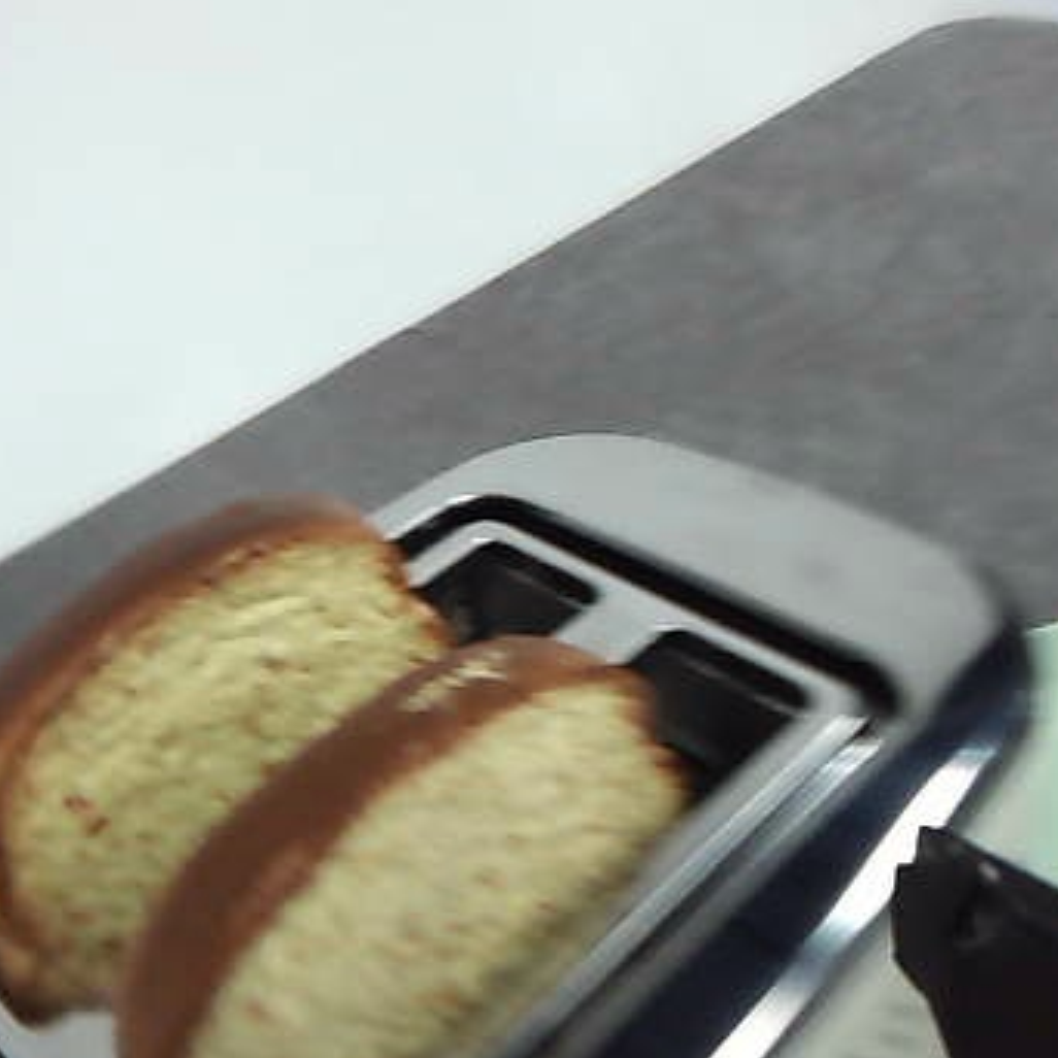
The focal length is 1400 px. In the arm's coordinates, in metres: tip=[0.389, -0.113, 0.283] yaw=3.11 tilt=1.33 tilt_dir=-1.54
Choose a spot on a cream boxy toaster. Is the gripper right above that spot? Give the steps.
Cream boxy toaster: at (722, 774)
Spot straight below the gripper: below the image
Gap right in the image ≈ 0.035 m
Gap up in the image ≈ 0.111 m
Image right, in the arm's axes = (cos(yaw), sin(yaw)) = (cos(3.11), sin(3.11)) = (-1.000, 0.032)
Image up, in the arm's axes = (-sin(yaw), cos(yaw)) = (-0.032, -1.000)
Move = gap right × image right + gap up × image up = 0.035 × (-1.000, 0.032) + 0.111 × (-0.032, -1.000) = (-0.039, -0.110) m
Target = tip + move = (0.389, -0.113) + (-0.039, -0.110) = (0.350, -0.223) m
Length of the move = √((-0.039)² + (-0.110)²) = 0.117 m
Lined up (within 0.02 m)? 0.117 ≥ 0.02, so no
